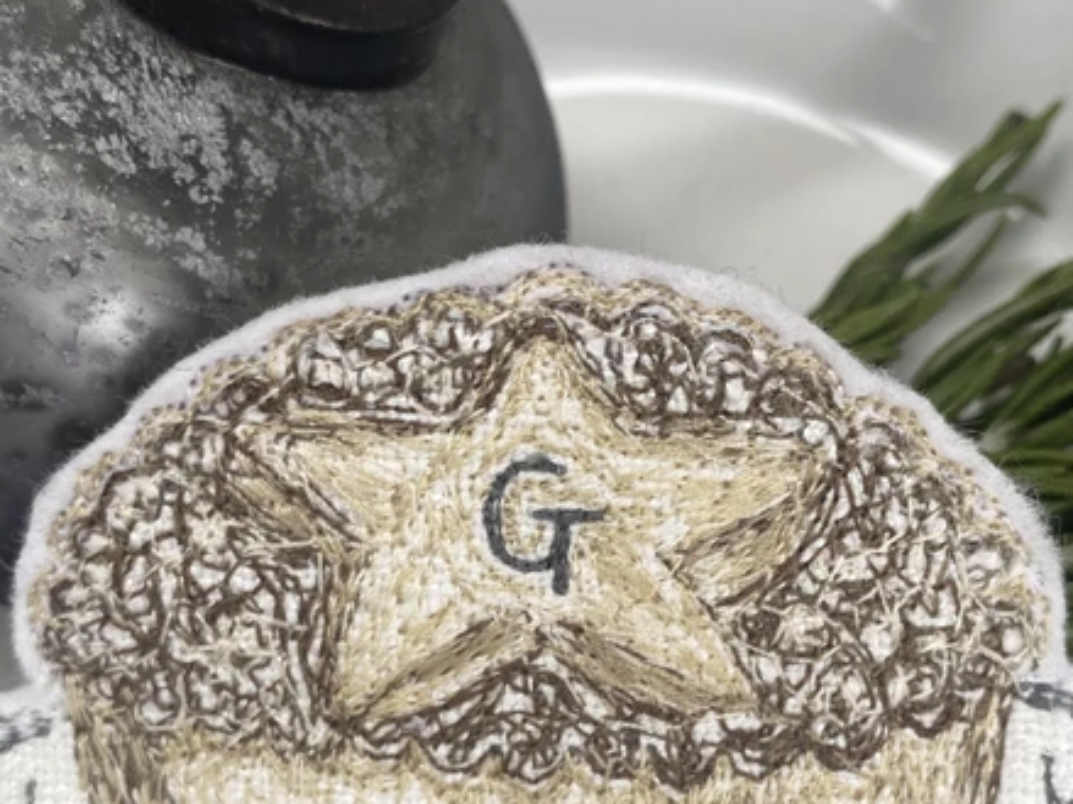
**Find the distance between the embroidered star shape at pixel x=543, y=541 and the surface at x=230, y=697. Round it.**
2 cm.

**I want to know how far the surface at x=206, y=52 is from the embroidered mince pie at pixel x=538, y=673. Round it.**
5 cm.

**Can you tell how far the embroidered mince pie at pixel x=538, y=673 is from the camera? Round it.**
16 cm.

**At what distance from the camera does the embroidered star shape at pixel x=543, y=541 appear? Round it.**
16 cm.

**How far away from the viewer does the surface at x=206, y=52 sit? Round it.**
16 cm.

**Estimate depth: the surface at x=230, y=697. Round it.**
16 cm.

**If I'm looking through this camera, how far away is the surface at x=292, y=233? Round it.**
17 cm.

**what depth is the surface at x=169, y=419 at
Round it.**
16 cm.

